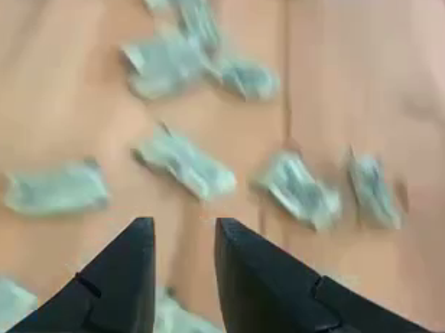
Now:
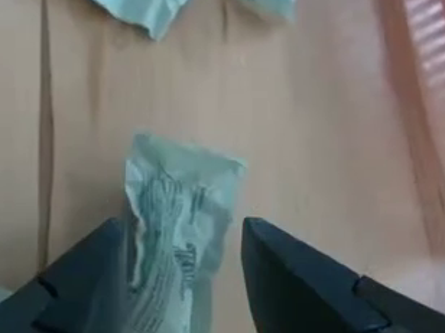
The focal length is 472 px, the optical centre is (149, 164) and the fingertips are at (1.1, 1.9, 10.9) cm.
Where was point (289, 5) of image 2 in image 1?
[398, 221]
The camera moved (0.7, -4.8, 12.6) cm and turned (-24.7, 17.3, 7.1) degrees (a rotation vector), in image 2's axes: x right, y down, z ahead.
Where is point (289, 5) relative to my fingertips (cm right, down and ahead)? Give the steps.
Match in image 1: (398, 221)
Lens distortion: small
Without the rotation = (398, 221) rotated by (24.7, -17.3, -7.1) degrees = (235, -6)
Shift in x = 235 - 289 = -54 px
Pixels from centre = 235 - 149 = 86 px
Depth = (focal length * move right - pixels from centre * move ahead) / shift = (472 * 0.7 - 86 * 12.6) / (-54) = (330.4 - 1083.6) / (-54) = -753.2 / (-54) = 13.9 cm
Right of the camera = (x - centre x) * depth / focal length = (289 - 149) * 13.9 / 472 = 4.1 cm
Down from the camera = (y - centre y) * depth / focal length = (5 - 164) * 13.9 / 472 = -4.7 cm
From the fingertips = (right, down, depth) - fingertips = (4.1, -4.7, 13.9) - (1.1, 1.9, 10.9) = (3.0, -6.6, 3.0) cm
If I closed now, would that point be between the fingertips? no
